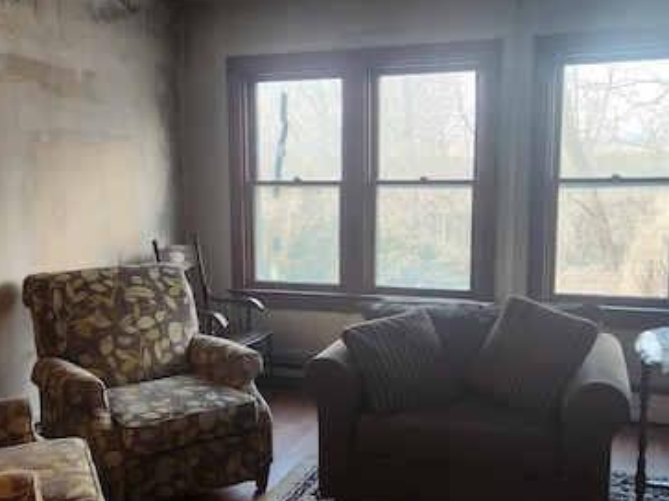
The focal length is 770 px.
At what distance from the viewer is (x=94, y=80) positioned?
4.38 meters

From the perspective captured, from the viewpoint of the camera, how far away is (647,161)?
14.9 feet

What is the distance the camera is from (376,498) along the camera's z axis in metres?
3.19

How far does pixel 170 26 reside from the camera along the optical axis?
5153 millimetres

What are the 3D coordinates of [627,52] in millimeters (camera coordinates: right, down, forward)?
(1644, -1112, 4520)

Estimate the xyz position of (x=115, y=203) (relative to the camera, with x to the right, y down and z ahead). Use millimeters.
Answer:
(-1325, -282, 4588)

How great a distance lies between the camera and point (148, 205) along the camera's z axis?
494 cm

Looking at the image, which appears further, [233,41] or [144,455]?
[233,41]

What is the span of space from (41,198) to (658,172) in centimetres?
342

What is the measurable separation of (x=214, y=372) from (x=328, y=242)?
1749 millimetres

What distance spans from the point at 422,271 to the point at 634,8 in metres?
1.92

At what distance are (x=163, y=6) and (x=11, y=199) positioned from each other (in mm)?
1934

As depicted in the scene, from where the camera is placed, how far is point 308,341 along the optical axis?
521cm

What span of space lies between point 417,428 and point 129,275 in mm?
1714

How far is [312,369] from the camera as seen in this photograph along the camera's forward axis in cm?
322

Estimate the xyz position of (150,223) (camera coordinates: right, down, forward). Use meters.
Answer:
(-1.20, -0.17, 4.97)

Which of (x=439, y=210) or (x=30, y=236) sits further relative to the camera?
(x=439, y=210)

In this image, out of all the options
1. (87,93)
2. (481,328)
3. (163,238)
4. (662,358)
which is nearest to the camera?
(662,358)

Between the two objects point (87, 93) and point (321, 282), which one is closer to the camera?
point (87, 93)

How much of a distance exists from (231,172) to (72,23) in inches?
58.6

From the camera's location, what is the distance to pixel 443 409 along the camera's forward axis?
3.21 meters

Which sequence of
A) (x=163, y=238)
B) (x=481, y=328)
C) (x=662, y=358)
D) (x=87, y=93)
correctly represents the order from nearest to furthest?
(x=662, y=358)
(x=481, y=328)
(x=87, y=93)
(x=163, y=238)

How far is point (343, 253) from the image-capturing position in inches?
202
